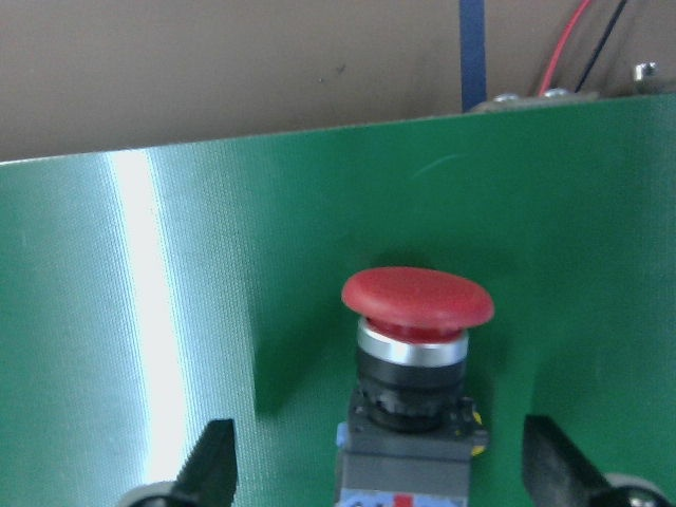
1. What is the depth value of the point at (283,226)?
14.9 centimeters
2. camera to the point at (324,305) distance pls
15.2 centimeters
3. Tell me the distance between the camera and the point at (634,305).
14.7 centimeters
